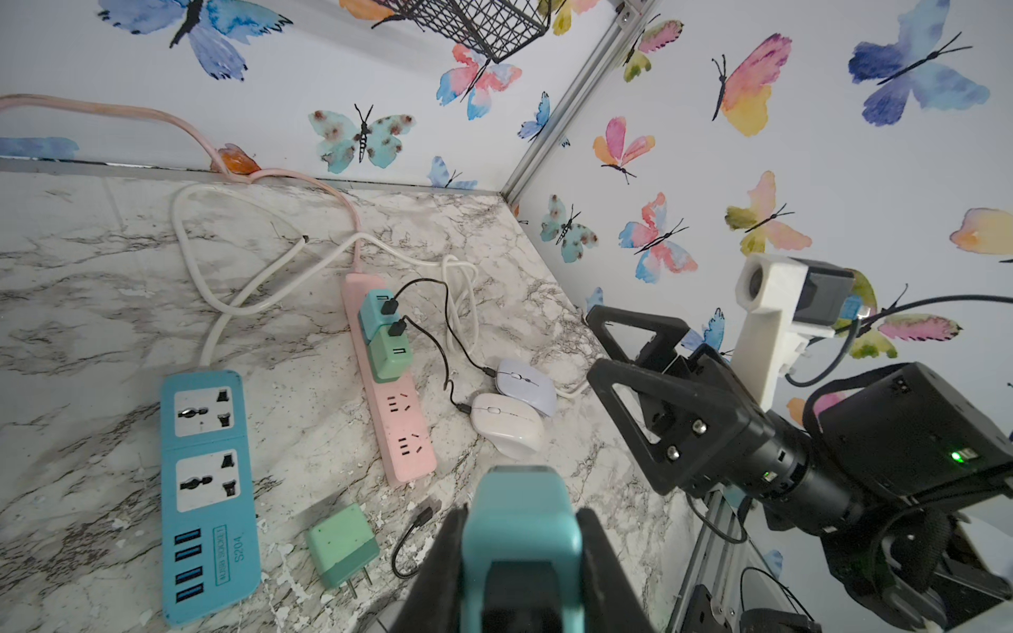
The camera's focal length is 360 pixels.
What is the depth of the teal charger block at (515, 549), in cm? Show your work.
Physical size ≈ 2.6 cm
Edges: (461, 549), (582, 549)
Size in pixels = 582 − 461 = 121 px
Depth = focal length × physical size / size in pixels = 360 × 2.6 / 121 = 7.7 cm
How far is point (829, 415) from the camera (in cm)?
20.9
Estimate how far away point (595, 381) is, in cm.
22.1
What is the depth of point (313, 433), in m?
0.33
